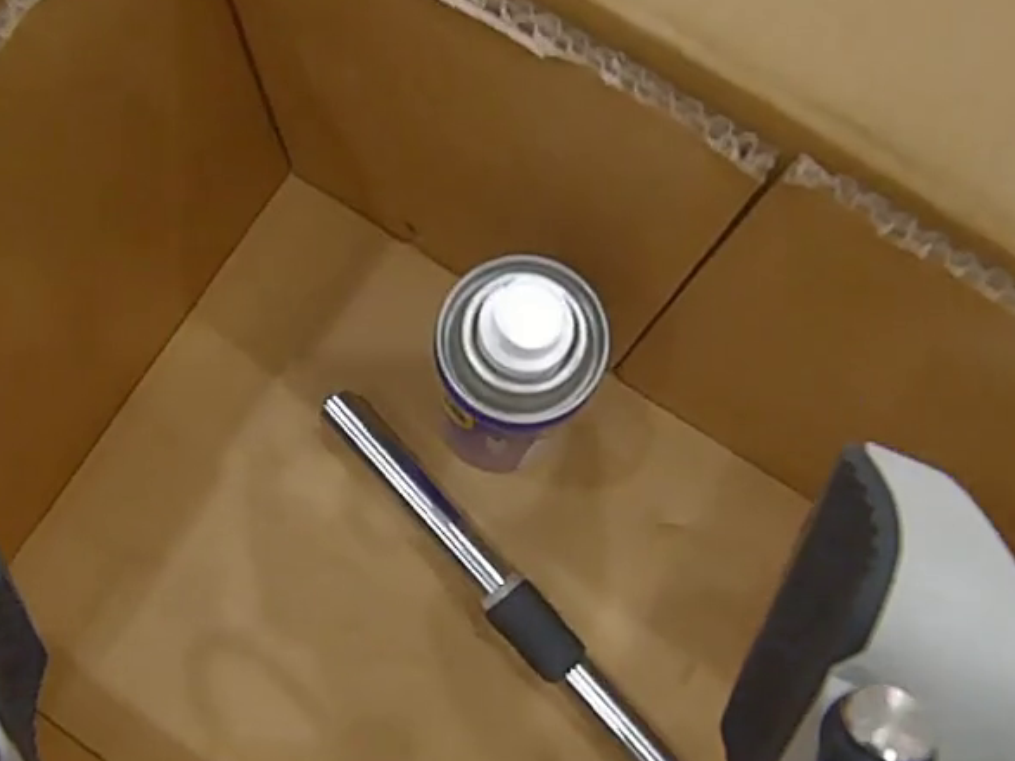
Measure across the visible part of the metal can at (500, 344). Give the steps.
Real size ≈ 4.3 cm
Endpoints: (451, 290), (567, 417)
Size in pixels = √((567 - 451)² + (417 - 290)²) = 172 px
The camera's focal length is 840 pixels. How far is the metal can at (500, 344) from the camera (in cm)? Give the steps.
Distance from the camera = focal length × real size / size in pixels = 840 × 4.3 / 172 = 21.0 cm
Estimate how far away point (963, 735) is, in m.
0.079
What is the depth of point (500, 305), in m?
0.197
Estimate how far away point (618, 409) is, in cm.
30.4
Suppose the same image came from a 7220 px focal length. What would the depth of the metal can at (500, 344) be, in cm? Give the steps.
Distance from the camera = focal length × real size / size in pixels = 7220 × 4.3 / 172 = 180.5 cm
